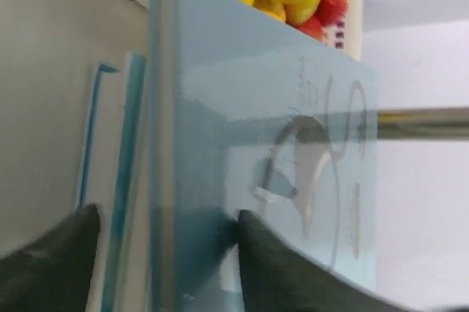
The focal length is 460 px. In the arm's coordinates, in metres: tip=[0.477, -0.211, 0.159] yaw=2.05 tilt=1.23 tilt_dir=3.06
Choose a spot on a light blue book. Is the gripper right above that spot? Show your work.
Light blue book: pixel (262, 113)
Where the gripper would land: (166, 218)
Gap right in the image ≈ 0.030 m
Gap up in the image ≈ 0.036 m
Image right, in the arm's axes = (cos(yaw), sin(yaw)) = (cos(2.05), sin(2.05)) = (-0.461, 0.887)
Image up, in the arm's axes = (-sin(yaw), cos(yaw)) = (-0.887, -0.461)
Move = gap right * image right + gap up * image up = 0.030 * (-0.461, 0.887) + 0.036 * (-0.887, -0.461) = (-0.046, 0.010) m
Goal = tip + move = (0.477, -0.211) + (-0.046, 0.010) = (0.431, -0.201) m
Distance to move = sqrt((-0.046)^2 + 0.010^2) = 0.047 m
Lined up (within 0.02 m)? 0.047 >= 0.02, so no
